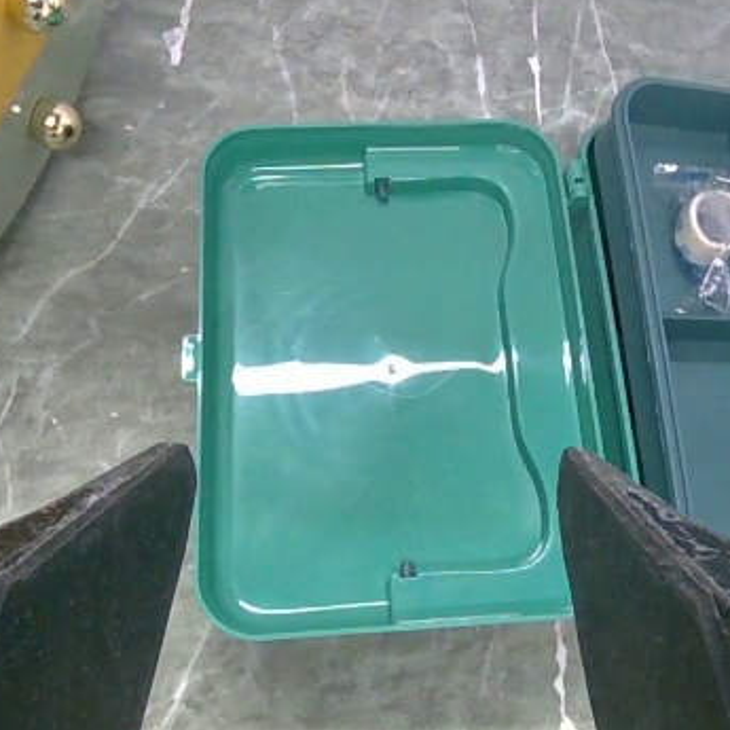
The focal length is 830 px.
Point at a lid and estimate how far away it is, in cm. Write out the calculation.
Position in the image: (400, 360)
Opposite edges: (392, 125), (420, 625)
Size in pixels = sqrt((420 - 392)^2 + (625 - 125)^2) = 501 px
True size: about 21.6 cm
Distance from the camera = focal length * true size / size in pixels = 830 * 21.6 / 501 = 35.8 cm
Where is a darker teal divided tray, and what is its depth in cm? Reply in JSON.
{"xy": [707, 377], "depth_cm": 35.4}
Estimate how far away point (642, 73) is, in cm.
57.0
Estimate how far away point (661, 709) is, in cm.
8.3
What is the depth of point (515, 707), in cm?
40.1
